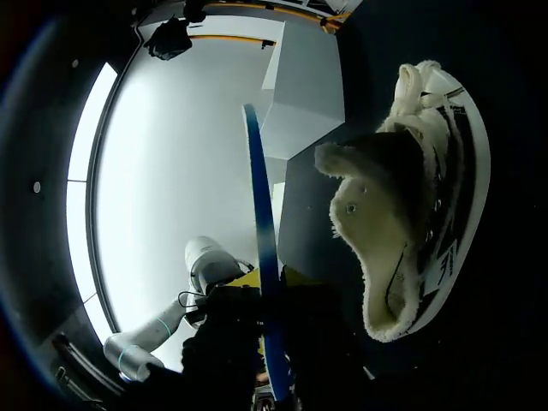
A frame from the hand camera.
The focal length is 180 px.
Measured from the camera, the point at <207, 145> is 55.0in away.
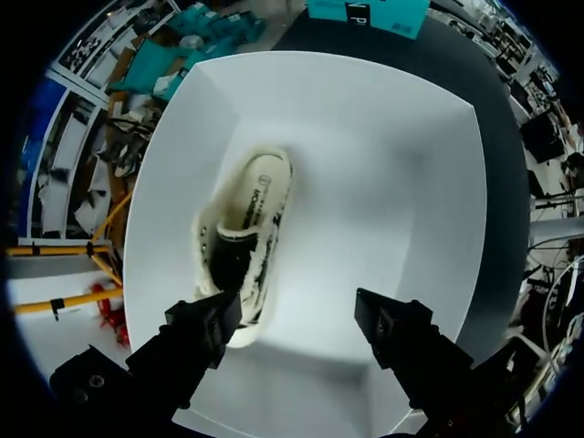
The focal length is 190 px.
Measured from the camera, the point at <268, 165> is 8.9in away.
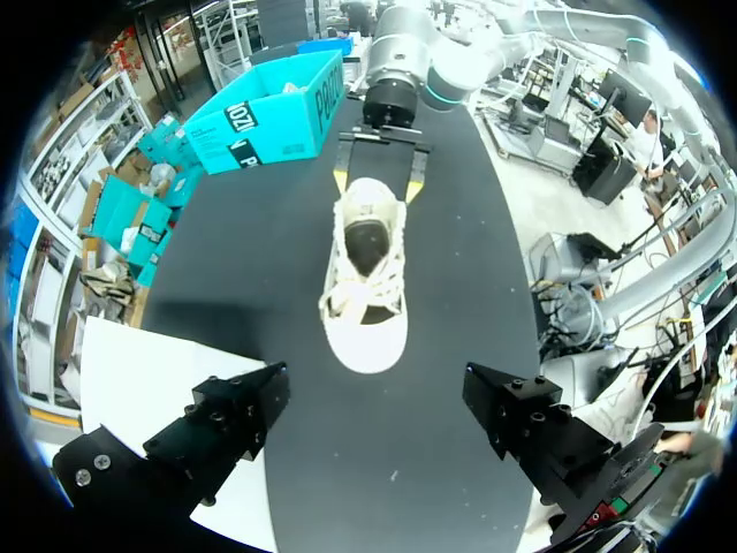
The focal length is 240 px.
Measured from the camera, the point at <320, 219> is 14.7in away.
